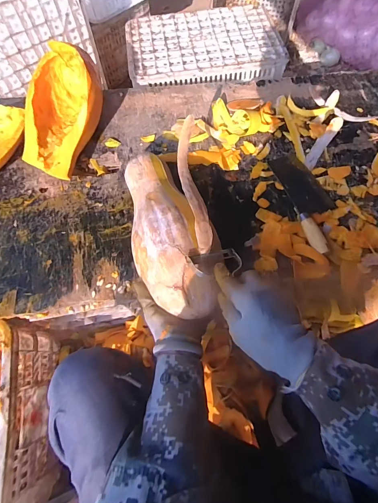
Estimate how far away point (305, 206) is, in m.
0.617
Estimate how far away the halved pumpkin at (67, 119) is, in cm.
68.6
